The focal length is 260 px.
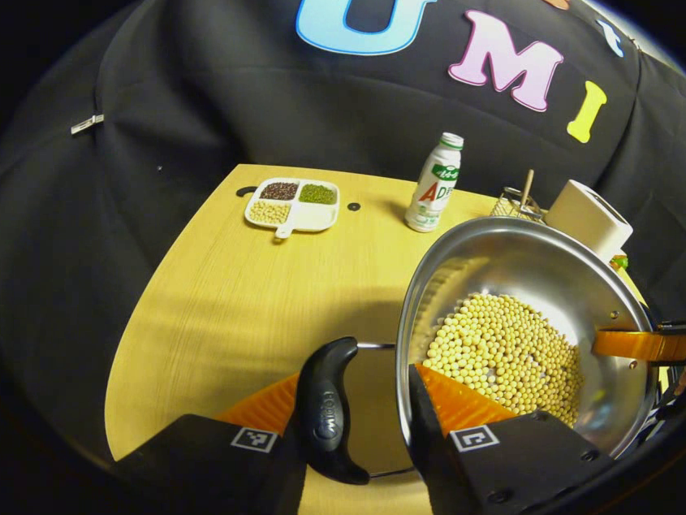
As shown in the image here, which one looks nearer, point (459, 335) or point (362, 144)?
point (459, 335)

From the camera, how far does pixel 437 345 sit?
0.595ft

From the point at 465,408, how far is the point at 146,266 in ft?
2.657

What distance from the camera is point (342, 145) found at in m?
0.564

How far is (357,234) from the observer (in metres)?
0.443

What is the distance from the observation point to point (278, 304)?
31.8 cm

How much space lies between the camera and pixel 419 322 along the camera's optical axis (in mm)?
176

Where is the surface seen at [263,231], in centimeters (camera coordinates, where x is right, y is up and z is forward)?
(-13.2, 4.7, 41.4)

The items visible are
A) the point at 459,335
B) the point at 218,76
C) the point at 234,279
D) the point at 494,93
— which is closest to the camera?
the point at 459,335

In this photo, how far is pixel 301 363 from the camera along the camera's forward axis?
26.1 centimetres

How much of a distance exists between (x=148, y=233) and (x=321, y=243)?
0.549 meters

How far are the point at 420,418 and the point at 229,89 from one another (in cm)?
66.1

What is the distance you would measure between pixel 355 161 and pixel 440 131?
0.234 m

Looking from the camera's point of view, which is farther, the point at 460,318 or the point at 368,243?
the point at 368,243

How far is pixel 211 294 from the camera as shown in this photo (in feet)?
1.021

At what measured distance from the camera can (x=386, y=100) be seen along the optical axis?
0.489m

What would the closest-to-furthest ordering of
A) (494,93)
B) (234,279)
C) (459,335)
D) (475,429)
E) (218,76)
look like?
1. (475,429)
2. (459,335)
3. (234,279)
4. (218,76)
5. (494,93)

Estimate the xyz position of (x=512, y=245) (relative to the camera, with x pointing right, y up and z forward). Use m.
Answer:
(0.152, 0.011, 0.198)

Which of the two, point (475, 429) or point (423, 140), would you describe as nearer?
point (475, 429)

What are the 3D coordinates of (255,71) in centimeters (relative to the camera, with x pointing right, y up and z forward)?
(-20.4, 45.4, 40.0)

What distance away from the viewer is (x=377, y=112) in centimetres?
51.1

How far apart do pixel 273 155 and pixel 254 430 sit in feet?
2.006

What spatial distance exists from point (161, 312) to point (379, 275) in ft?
1.035
